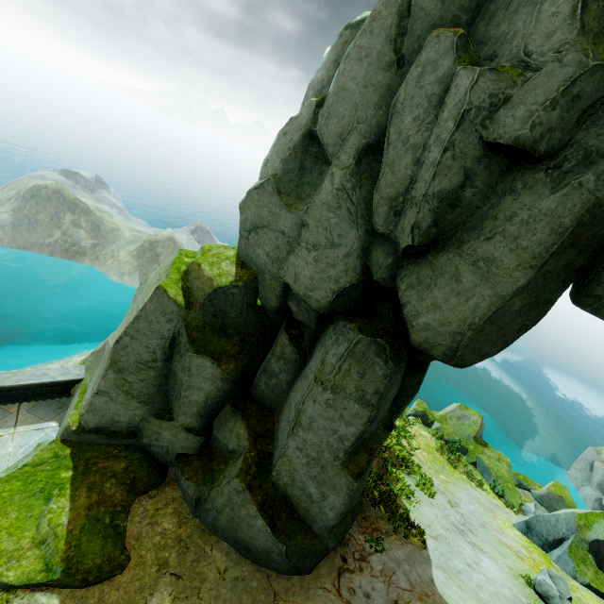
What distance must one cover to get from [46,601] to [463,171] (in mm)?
11629

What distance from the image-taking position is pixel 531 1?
430 centimetres

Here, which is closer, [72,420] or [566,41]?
[566,41]

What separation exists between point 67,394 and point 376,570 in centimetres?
1164

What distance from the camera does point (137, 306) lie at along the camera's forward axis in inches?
354

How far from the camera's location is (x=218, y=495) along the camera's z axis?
328 inches

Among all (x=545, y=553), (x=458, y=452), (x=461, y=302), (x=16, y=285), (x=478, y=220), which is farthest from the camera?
(x=16, y=285)

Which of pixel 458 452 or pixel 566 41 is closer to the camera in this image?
pixel 566 41

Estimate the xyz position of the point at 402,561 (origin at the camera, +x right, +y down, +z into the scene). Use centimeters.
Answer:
(297, 766, 893)

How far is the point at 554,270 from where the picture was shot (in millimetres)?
4871

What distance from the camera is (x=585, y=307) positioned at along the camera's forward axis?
16.7 feet

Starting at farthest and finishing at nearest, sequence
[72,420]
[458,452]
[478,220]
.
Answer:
[458,452], [72,420], [478,220]

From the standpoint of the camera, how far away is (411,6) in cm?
559

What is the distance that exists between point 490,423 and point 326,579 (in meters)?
46.5

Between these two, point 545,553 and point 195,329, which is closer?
point 195,329

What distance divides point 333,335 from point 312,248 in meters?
2.34

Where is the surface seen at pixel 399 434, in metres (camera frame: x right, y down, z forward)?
(5.43, 7.37, 16.78)

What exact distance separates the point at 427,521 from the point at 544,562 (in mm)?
6332

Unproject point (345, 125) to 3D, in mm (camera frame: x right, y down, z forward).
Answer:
(945, -3791, 6504)

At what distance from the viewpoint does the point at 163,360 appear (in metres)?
9.13

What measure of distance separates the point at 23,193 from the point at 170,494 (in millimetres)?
46355

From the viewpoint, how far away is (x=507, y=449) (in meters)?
39.5

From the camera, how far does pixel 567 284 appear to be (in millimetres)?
5078
